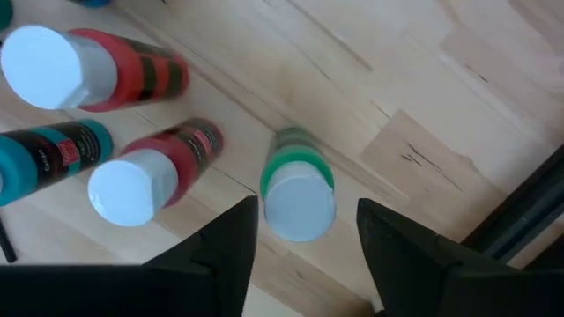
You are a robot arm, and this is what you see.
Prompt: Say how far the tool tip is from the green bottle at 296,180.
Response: around 0.5 in

